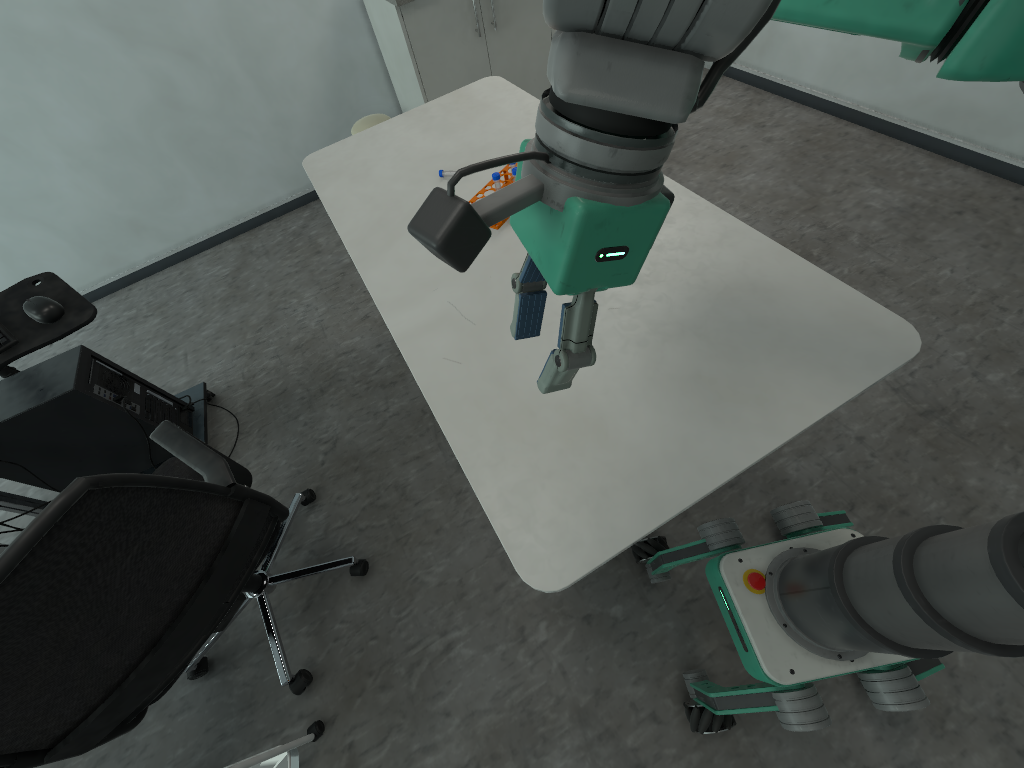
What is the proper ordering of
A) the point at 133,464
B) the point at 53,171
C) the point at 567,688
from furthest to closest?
the point at 53,171, the point at 133,464, the point at 567,688

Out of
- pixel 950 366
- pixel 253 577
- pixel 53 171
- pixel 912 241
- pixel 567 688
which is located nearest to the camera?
pixel 567 688

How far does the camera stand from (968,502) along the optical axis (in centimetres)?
116.5

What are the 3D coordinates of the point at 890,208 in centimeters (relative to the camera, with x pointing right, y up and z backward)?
(176.4, 81.8, -181.3)

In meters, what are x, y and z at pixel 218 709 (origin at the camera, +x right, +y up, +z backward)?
(-0.896, -0.994, -1.188)

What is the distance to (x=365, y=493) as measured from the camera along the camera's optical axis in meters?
1.481

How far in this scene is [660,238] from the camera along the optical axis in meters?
0.885

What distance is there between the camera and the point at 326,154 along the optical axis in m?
1.352

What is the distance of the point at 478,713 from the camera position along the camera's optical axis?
1086 mm

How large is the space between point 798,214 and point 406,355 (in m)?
2.074

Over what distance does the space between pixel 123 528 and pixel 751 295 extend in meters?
1.194

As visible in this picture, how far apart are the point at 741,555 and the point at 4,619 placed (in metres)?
1.213

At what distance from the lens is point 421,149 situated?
1267 mm

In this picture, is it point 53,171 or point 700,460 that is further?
point 53,171

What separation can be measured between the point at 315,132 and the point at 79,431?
2.028m

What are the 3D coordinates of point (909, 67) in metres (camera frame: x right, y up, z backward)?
(1.932, 1.538, -1.891)

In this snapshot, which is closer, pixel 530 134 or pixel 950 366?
pixel 530 134

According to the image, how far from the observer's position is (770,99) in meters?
2.430

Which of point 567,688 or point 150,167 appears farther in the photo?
point 150,167

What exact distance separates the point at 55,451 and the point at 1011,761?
284.2 cm

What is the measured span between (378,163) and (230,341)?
4.573ft

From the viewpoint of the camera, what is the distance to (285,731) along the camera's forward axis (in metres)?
1.134

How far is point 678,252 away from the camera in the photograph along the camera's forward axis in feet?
2.801
